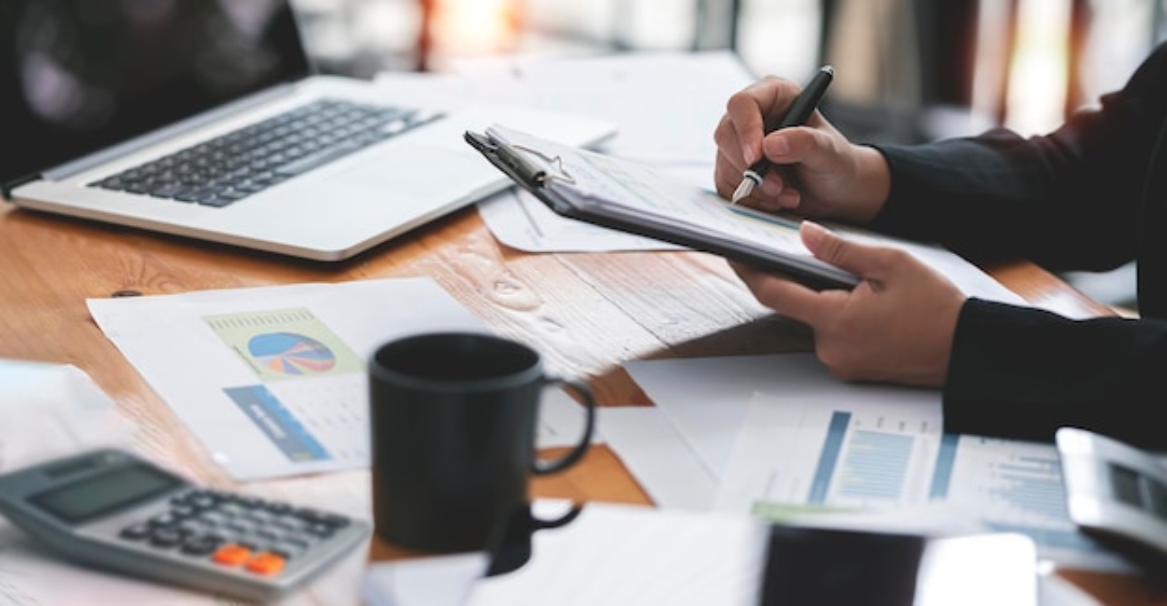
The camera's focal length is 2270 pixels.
Question: Which object, the clipboard or the black ceramic mug, has more distance to the camera?
Answer: The clipboard.

Question: How far back from the lens is the laptop keyboard?
Answer: 5.4 ft.

Question: Need depth of the black pen located at (787, 120) from the camera.
Answer: 5.0 ft.

